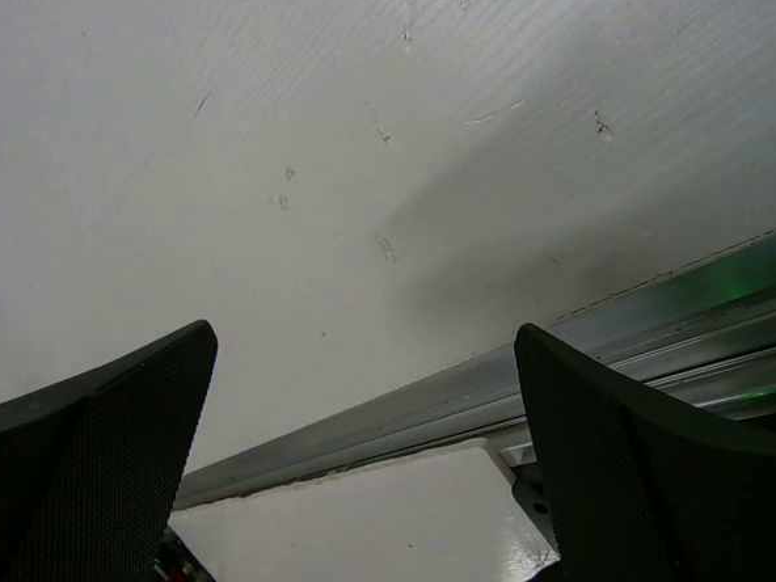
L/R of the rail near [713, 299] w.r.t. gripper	Right.
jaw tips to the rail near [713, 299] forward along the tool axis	9 millimetres.
